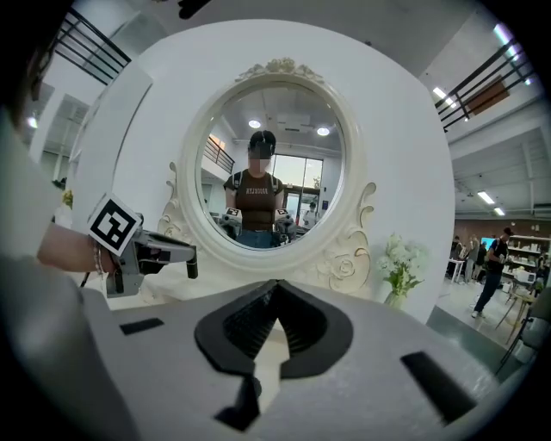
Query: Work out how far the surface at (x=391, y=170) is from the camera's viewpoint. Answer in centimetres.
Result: 31.0 centimetres
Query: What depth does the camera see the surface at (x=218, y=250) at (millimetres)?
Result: 318 millimetres
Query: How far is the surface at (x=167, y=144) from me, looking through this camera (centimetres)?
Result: 36.6 centimetres
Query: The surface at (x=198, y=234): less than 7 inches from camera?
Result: No
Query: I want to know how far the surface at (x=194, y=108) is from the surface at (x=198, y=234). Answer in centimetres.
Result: 47.1 centimetres
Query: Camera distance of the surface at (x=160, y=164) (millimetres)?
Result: 367 millimetres
